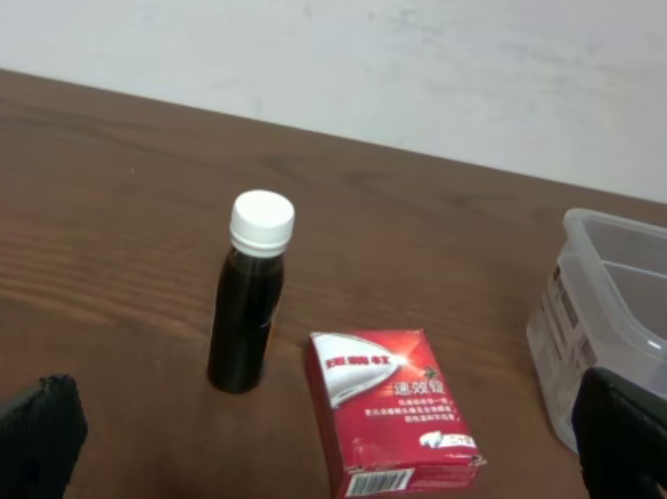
| the small red carton distance to camera | 24.4 centimetres. |
| width (the bottle) | 3.0 centimetres. |
| grip width for the white cap | 2.8 centimetres. |
| the white cap z distance from camera | 23.9 centimetres. |
